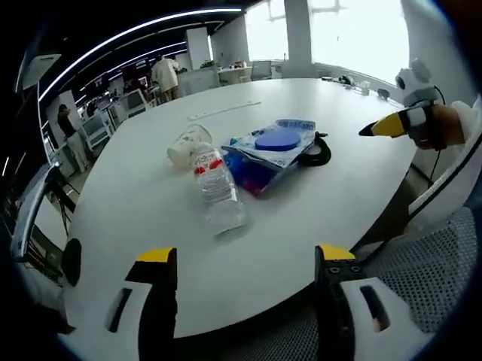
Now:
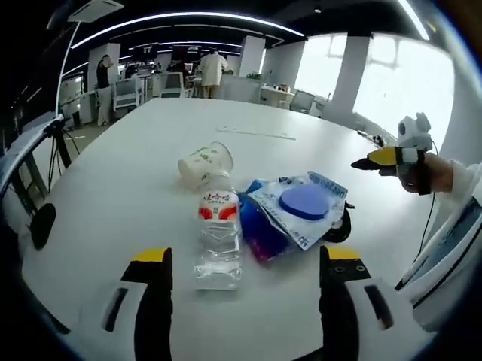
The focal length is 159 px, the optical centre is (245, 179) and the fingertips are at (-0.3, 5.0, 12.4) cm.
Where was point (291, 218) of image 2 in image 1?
[268, 153]
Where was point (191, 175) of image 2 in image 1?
[180, 156]
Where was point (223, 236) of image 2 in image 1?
[220, 187]
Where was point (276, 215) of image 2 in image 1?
[254, 153]
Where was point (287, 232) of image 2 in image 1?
[267, 160]
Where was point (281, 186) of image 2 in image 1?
[254, 137]
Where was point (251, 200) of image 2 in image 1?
[234, 153]
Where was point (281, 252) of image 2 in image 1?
[270, 179]
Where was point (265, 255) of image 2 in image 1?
[258, 188]
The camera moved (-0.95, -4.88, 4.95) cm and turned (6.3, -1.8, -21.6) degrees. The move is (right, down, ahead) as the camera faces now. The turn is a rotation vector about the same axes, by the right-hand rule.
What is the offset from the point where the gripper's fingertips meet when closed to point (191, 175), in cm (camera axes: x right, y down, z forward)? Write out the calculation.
Match in image 1: (180, 156)
Lens distortion: too large to triangulate
Depth: about 24.7 cm
Right of the camera: about -8.8 cm
Down from the camera: about -0.5 cm
Offset = (right, down, depth) - fingertips = (-8.8, -0.5, 24.7) - (-0.3, 5.0, 12.4) = (-8.5, -5.5, 12.3) cm
Between the fingers? no
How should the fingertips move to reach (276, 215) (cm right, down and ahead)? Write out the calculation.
Match in image 1: (254, 153)
Lens distortion: small
Without the rotation = (254, 153) rotated by (-6.3, 1.8, 21.6) degrees = (264, 176)
Disparity in y = 176 - 215 = -39 px
Pixels from centre = 176 - 179 = -3 px
Depth = (focal length * move down - pixels from centre * move ahead) / disparity = (159 * (-4.88) - (-3) * 4.95) / (-39) = (-775.92 - (-14.85)) / (-39) = -761.07 / (-39) = 19.5 cm
Right of the camera: about 3.8 cm
Down from the camera: about 4.6 cm
Offset = (right, down, depth) - fingertips = (3.8, 4.6, 19.5) - (-0.3, 5.0, 12.4) = (4.1, -0.4, 7.1) cm
Between the fingers? no
